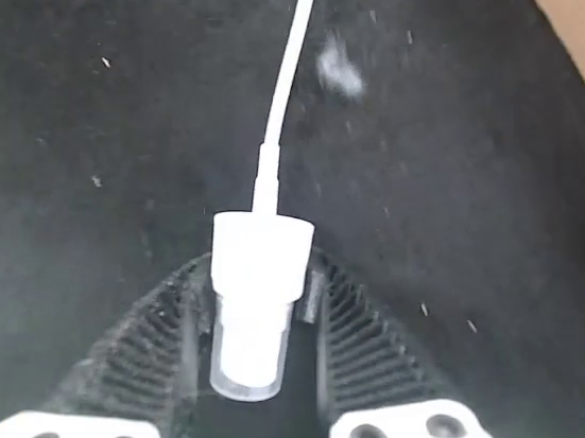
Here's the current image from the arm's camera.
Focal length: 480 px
(1) Distance of the thin tube at pixel <290, 66> from the lens?
Solution: The scene depth at the thin tube at pixel <290, 66> is 11.9 centimetres.
(2) Determine whether point <517, 241> is positioned at a distance of less than 20 centimetres from the camera. Return a boolean.
Solution: True
(3) Tell me how far into the scene point <142, 276> sits, measured from the camera.
Solution: Point <142, 276> appears at a camera distance of 12.5 centimetres.
